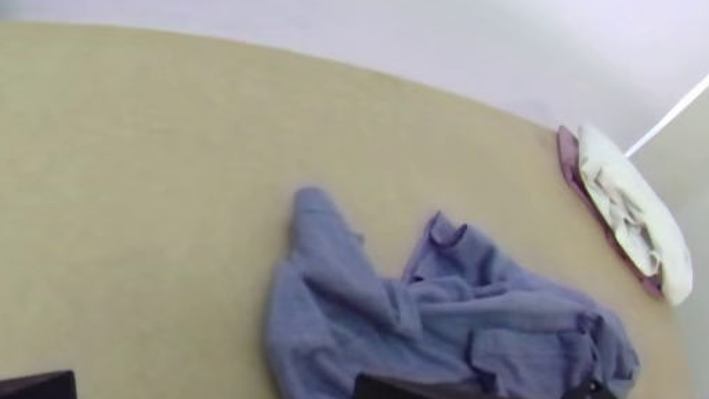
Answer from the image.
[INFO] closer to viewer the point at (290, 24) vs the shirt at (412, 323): The shirt at (412, 323).
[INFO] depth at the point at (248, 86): 0.446 metres.
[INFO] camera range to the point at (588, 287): 0.582 metres.
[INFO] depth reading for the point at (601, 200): 0.673 metres.
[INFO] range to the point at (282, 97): 0.460 metres.
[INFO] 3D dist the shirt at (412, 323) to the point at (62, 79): 0.351 metres.
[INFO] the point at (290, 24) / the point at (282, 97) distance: 0.169 metres.
